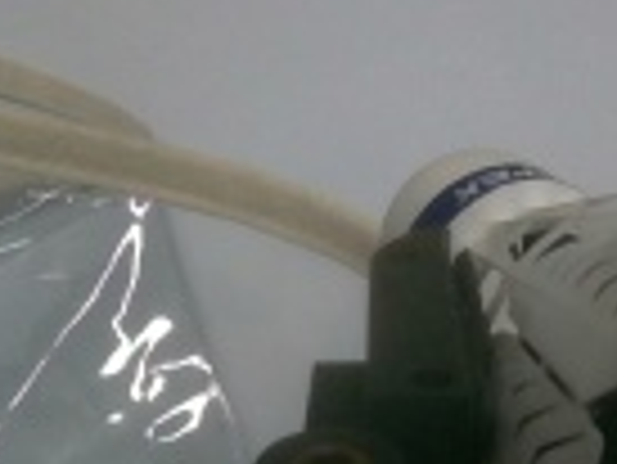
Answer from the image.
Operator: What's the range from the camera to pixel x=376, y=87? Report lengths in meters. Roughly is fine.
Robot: 0.38
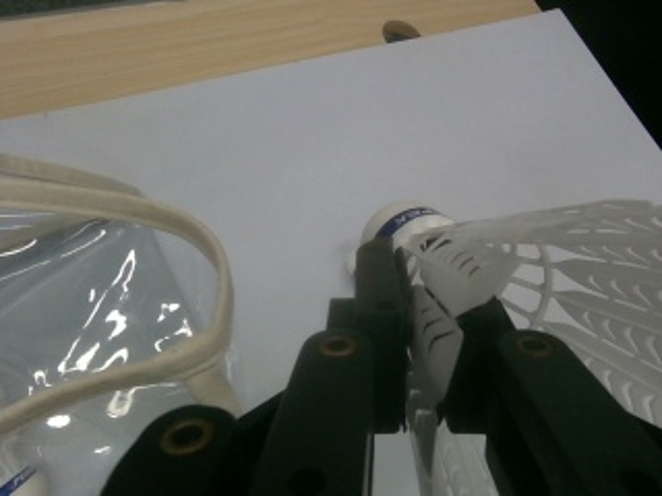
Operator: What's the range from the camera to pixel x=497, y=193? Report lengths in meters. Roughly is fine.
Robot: 0.43
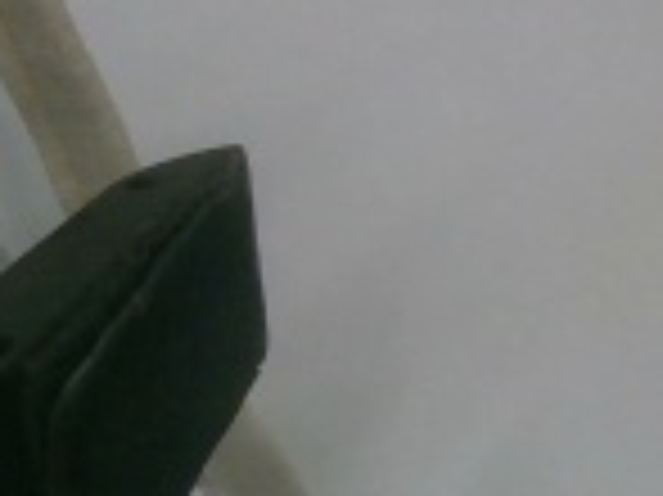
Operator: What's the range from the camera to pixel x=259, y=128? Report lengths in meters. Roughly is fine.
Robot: 0.25
